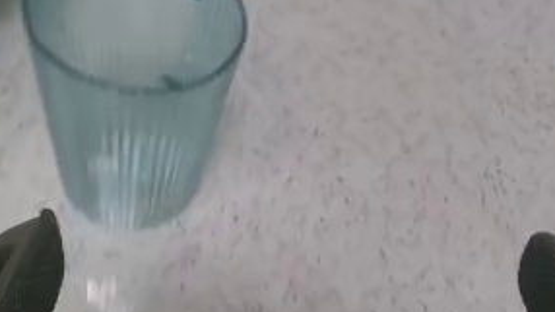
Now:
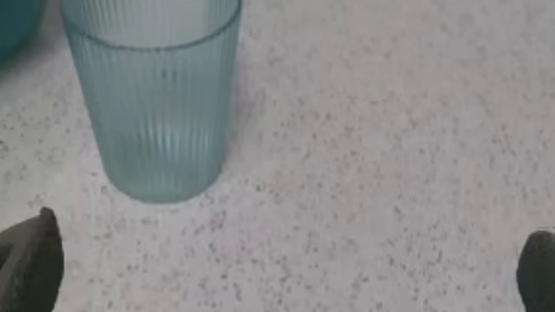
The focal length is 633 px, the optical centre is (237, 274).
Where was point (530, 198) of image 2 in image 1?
[519, 248]
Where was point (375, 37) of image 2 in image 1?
[369, 37]
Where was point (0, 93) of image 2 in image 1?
out of view
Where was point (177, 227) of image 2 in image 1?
[144, 262]
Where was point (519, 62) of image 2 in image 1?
[516, 83]
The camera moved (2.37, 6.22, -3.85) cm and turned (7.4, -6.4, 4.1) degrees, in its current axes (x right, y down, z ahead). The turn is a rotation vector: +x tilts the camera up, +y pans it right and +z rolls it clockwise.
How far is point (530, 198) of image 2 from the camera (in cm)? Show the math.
Same point in image 1: (519, 248)
Lens distortion: small
Corrected for the turn = (519, 248) rotated by (-7.4, 6.4, -4.1) degrees = (609, 307)
Shift in y = 307 − 198 = 109 px
Pixels from centre = 307 − 274 = 33 px
Depth = (focal length × move down − pixels from centre × move ahead) ÷ shift = (633 × 6.22 − 33 × (-3.85)) ÷ 109 = (3937.26 − (-127.05)) ÷ 109 = 4064.31 ÷ 109 = 37.3 cm
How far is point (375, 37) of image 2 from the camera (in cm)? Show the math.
Same point in image 1: (369, 37)
Lens distortion: small
Corrected for the turn = (369, 37) rotated by (-7.4, 6.4, -4.1) degrees = (424, 110)
Shift in y = 110 − 37 = 73 px
Pixels from centre = 110 − 274 = -164 px
Depth = (focal length × move down − pixels from centre × move ahead) ÷ shift = (633 × 6.22 − (-164) × (-3.85)) ÷ 73 = (3937.26 − 631.4) ÷ 73 = 3305.86 ÷ 73 = 45.3 cm
